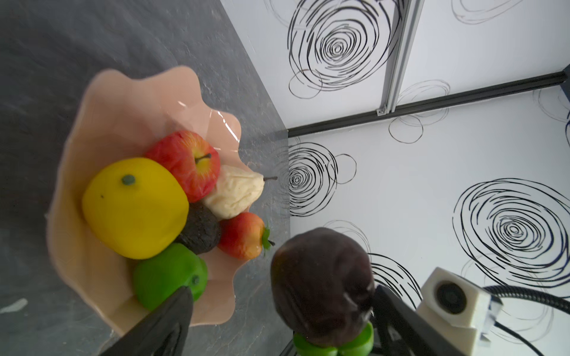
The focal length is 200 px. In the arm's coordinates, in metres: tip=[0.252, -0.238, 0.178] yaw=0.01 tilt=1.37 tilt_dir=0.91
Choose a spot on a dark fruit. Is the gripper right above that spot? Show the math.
Dark fruit: pixel (321, 283)
Spot straight below the gripper: (281, 296)
Error right in the image ≈ -0.001 m
Error up in the image ≈ 0.005 m
Image right, in the arm's axes = (cos(yaw), sin(yaw)) = (cos(0.01), sin(0.01)) = (1.000, 0.010)
Image up, in the arm's axes = (-sin(yaw), cos(yaw)) = (-0.010, 1.000)
Move = error right × image right + error up × image up = -0.001 × (1.000, 0.010) + 0.005 × (-0.010, 1.000) = (-0.001, 0.005) m
New position = tip + move = (0.252, -0.238) + (-0.001, 0.005) = (0.251, -0.233) m
Distance to move = √((-0.001)² + 0.005²) = 0.005 m
Lined up (within 0.02 m)? 0.005 < 0.02, so yes
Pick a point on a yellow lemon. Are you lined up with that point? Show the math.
Yellow lemon: pixel (136, 206)
Spot straight below the gripper: (281, 296)
Error right in the image ≈ -0.017 m
Error up in the image ≈ 0.045 m
Image right, in the arm's axes = (cos(yaw), sin(yaw)) = (cos(0.01), sin(0.01)) = (1.000, 0.010)
Image up, in the arm's axes = (-sin(yaw), cos(yaw)) = (-0.010, 1.000)
Move = error right × image right + error up × image up = -0.017 × (1.000, 0.010) + 0.045 × (-0.010, 1.000) = (-0.017, 0.045) m
New position = tip + move = (0.252, -0.238) + (-0.017, 0.045) = (0.235, -0.193) m
Distance to move = √((-0.017)² + 0.045²) = 0.048 m
Lined up (within 0.02 m)? 0.048 ≥ 0.02, so no
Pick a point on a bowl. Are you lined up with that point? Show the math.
Bowl: pixel (123, 92)
Spot straight below the gripper: (281, 296)
Error right in the image ≈ -0.029 m
Error up in the image ≈ 0.131 m
Image right, in the arm's axes = (cos(yaw), sin(yaw)) = (cos(0.01), sin(0.01)) = (1.000, 0.010)
Image up, in the arm's axes = (-sin(yaw), cos(yaw)) = (-0.010, 1.000)
Move = error right × image right + error up × image up = -0.029 × (1.000, 0.010) + 0.131 × (-0.010, 1.000) = (-0.030, 0.131) m
New position = tip + move = (0.252, -0.238) + (-0.030, 0.131) = (0.222, -0.107) m
Distance to move = √((-0.030)² + 0.131²) = 0.134 m
Lined up (within 0.02 m)? 0.134 ≥ 0.02, so no
